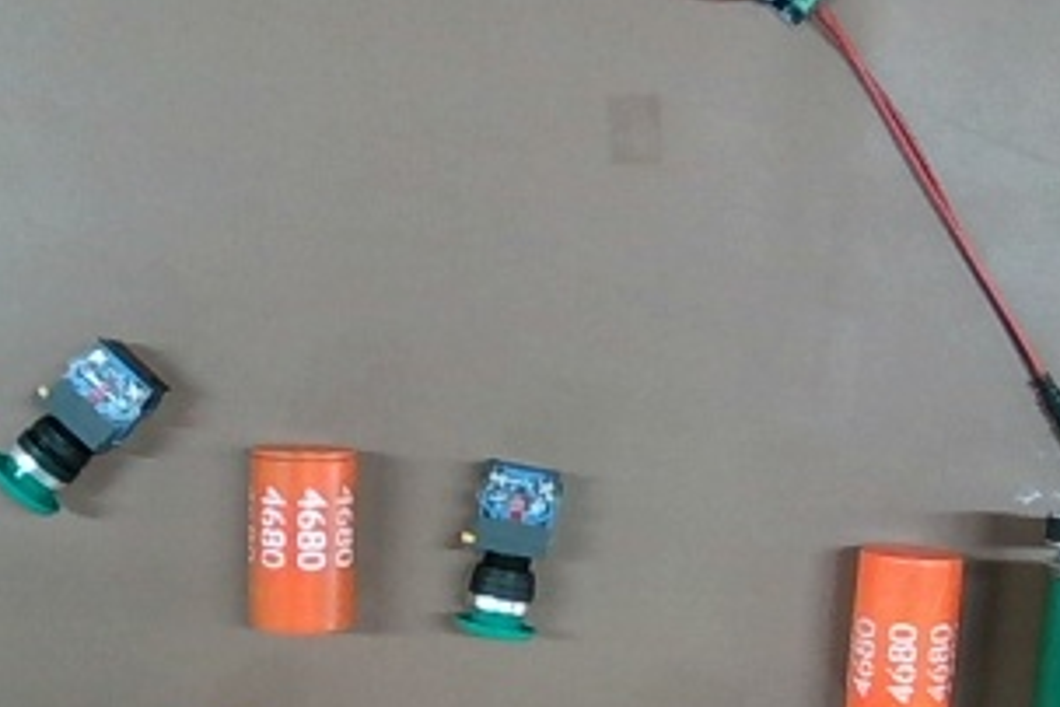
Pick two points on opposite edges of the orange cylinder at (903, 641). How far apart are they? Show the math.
Actual size ≈ 4.5 cm
Edge pixels: (853, 637), (958, 646)
Size in pixels = √((958 − 853)² + (646 − 637)²) = 105 px
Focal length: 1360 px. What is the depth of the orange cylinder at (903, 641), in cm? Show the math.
Depth = focal length × actual size / size in pixels = 1360 × 4.5 / 105 = 58.3 cm
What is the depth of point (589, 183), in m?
0.599
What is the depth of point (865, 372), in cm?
61.4
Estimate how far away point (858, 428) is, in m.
0.618
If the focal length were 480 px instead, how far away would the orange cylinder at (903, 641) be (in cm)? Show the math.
Depth = focal length × actual size / size in pixels = 480 × 4.5 / 105 = 20.6 cm
